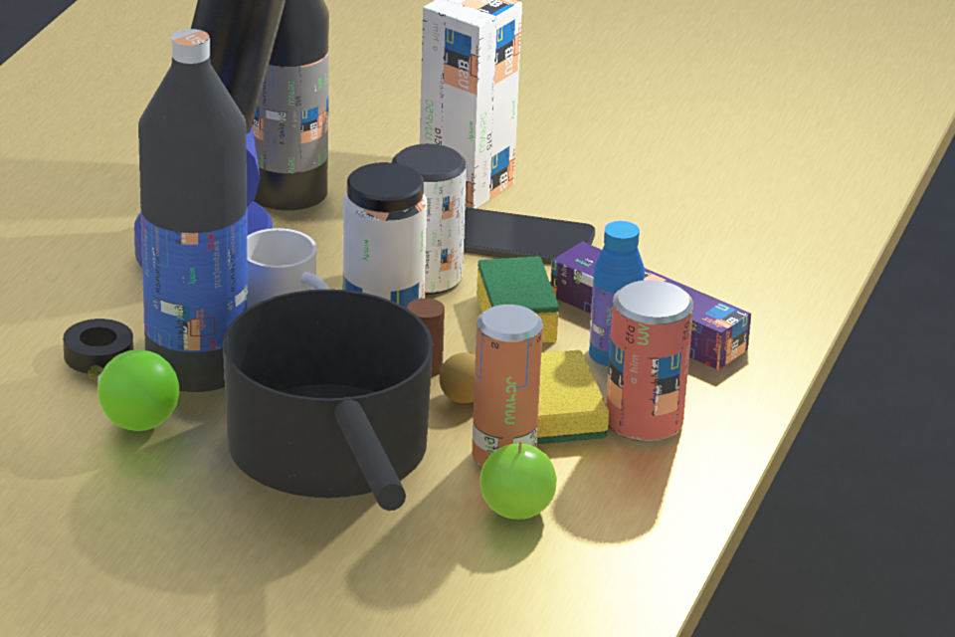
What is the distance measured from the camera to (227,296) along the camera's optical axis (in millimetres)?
2492

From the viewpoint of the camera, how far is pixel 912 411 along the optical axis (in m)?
3.662

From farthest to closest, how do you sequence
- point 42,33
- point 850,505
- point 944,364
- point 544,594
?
point 944,364 → point 850,505 → point 42,33 → point 544,594

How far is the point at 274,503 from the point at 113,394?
16.5cm

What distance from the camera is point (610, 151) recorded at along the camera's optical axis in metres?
2.917

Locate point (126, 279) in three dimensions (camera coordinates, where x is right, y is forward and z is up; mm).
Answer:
(-314, 2683, 35)

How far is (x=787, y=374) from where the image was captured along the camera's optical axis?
2.582 m

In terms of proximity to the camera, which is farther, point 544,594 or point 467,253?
point 467,253

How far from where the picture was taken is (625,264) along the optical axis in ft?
8.320

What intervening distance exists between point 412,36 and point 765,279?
579 mm

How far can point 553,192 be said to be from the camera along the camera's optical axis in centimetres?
284.4

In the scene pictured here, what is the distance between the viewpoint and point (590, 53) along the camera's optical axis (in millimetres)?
3099

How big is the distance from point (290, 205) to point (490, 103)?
21.1cm

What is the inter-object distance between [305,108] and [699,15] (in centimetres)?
60.3

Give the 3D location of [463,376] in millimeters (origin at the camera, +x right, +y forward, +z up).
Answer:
(-12, 2500, -49)

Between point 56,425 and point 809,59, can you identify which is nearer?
point 56,425

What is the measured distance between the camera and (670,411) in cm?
247.3
